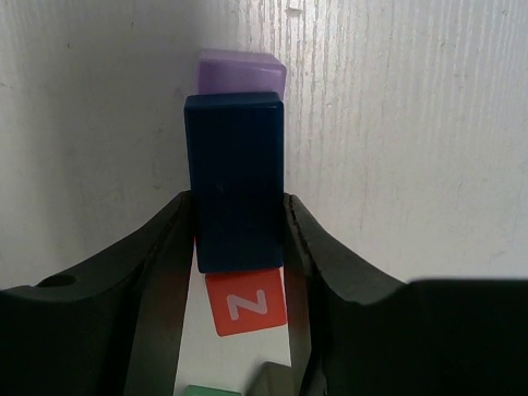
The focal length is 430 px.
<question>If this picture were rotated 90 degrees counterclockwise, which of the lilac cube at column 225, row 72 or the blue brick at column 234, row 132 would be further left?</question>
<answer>the lilac cube</answer>
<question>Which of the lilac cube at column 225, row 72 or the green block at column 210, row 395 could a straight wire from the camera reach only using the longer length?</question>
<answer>the green block</answer>
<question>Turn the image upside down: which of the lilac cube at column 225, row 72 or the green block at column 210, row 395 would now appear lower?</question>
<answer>the lilac cube</answer>
